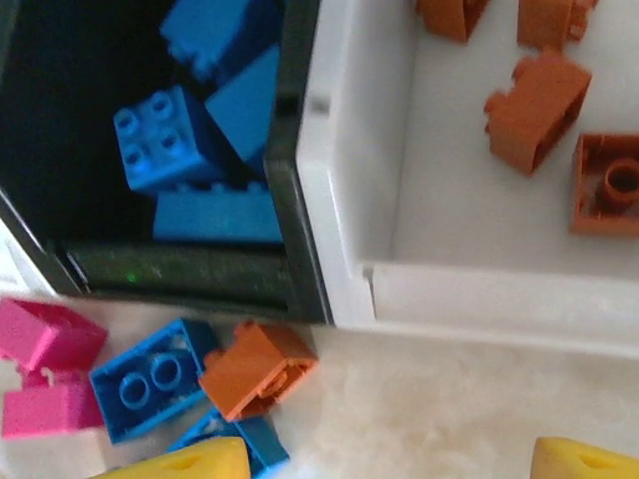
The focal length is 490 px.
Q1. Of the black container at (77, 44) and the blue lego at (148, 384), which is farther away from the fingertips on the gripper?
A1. the black container

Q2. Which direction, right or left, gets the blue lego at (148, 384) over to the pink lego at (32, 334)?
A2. left

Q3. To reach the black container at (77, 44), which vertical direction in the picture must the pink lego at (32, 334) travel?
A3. up

